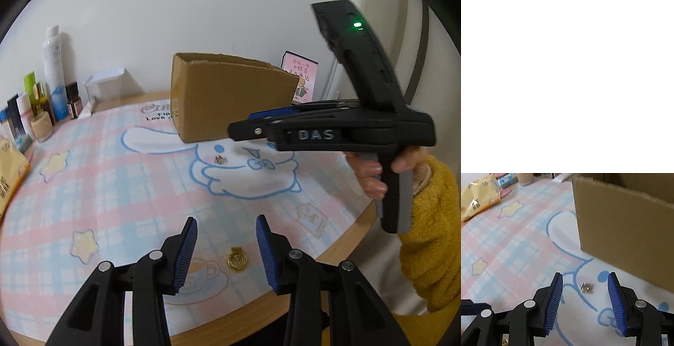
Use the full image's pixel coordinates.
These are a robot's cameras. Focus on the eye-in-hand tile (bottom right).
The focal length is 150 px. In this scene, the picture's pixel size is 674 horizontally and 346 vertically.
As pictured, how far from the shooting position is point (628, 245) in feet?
0.47

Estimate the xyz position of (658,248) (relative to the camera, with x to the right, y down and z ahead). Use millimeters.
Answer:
(84, -8, 119)

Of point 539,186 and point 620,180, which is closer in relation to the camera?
point 620,180

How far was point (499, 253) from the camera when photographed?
0.24 m

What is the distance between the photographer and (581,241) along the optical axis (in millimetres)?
196

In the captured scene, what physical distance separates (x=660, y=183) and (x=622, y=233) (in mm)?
96

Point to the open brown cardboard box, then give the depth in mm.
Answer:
[653, 242], 118 mm

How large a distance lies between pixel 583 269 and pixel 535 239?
10.1cm

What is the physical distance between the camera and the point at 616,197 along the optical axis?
0.358 feet

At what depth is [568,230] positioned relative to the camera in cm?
24.8

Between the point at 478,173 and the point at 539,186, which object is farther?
the point at 478,173

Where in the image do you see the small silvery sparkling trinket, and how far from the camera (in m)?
[587,287], 0.185 m

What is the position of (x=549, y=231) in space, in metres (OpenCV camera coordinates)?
(-0.032, -0.048, 0.253)

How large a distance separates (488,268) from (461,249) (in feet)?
0.39

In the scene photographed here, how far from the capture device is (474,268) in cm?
23.2

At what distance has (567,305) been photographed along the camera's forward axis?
177 mm

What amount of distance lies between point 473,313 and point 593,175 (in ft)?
0.70

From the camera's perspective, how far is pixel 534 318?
7.5cm

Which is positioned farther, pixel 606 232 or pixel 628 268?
pixel 628 268
